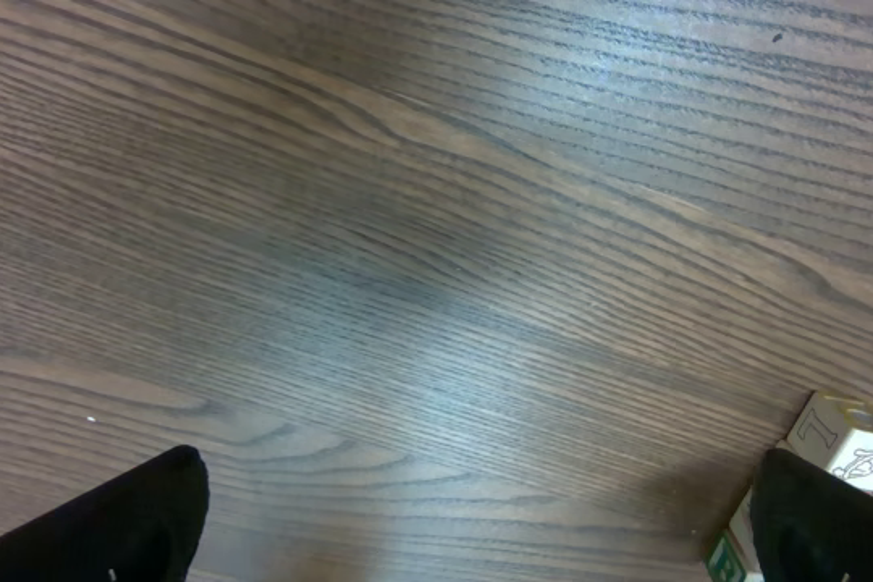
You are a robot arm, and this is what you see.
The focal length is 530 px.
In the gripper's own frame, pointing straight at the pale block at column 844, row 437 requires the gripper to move down.
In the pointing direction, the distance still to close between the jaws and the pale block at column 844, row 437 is 107 millimetres.
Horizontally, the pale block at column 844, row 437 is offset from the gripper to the right.
